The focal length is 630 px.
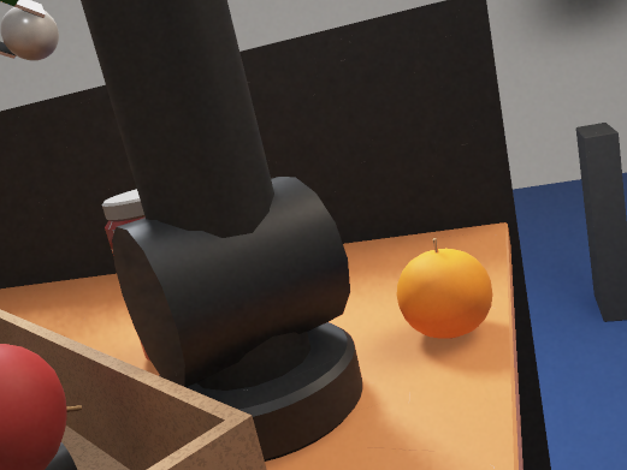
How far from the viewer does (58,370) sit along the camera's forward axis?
1.345 ft

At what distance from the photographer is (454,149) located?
2.260 ft

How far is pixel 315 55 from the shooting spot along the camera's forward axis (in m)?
0.700

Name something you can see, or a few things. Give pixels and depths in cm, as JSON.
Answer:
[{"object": "ball", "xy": [29, 34], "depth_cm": 75.8}]

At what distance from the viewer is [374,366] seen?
0.434 m

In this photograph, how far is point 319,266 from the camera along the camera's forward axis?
14.34 inches

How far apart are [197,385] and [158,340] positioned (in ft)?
0.136

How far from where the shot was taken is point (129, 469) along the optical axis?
1.208 ft

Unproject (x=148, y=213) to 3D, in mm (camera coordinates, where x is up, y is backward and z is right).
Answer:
(12, -358, -94)

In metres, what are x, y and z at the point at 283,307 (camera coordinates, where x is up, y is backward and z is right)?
(-0.041, -0.357, -0.017)

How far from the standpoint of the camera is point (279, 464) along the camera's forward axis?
0.346m

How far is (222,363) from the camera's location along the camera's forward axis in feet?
1.156

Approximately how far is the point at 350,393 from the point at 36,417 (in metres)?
0.177
